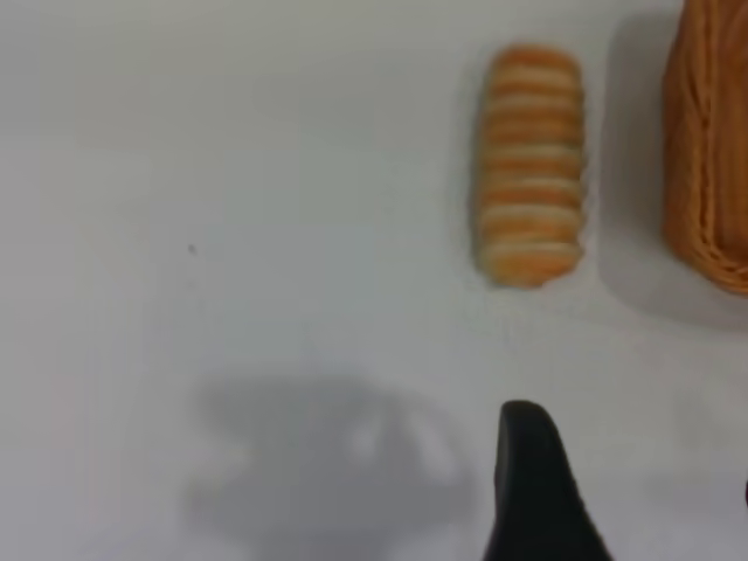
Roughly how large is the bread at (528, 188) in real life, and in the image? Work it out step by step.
Real size ≈ 14.3 cm
Endpoints: (528, 44), (528, 288)
Size in pixels = 288 − 44 = 244 px
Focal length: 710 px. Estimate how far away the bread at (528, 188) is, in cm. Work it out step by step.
Depth = focal length × real size / size in pixels = 710 × 14.3 / 244 = 41.6 cm
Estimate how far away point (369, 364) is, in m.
0.419
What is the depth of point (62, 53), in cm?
43.8
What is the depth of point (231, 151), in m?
0.435
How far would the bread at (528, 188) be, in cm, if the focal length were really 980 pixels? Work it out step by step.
Depth = focal length × real size / size in pixels = 980 × 14.3 / 244 = 57.4 cm
